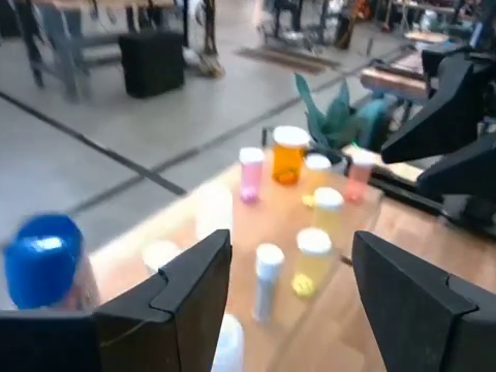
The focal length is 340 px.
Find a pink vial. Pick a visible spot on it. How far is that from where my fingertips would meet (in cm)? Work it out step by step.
Where the fingertips would meet: pixel (298, 247), depth ≈ 11.0 cm
Pink vial: pixel (250, 156), depth ≈ 38.7 cm
Forward = object depth - fingertip depth = 38.7 - 11.0 = 27.7 cm
Right of the fingertips ≈ -3.0 cm
Down from the fingertips ≈ -5.6 cm
Total distance = sqrt(forward^2 + right^2 + down^2) = sqrt(27.7^2 + (-3.0)^2 + (-5.6)^2) = 28.4 cm
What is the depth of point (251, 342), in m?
0.26
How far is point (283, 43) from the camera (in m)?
5.67
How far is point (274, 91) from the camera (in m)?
3.88
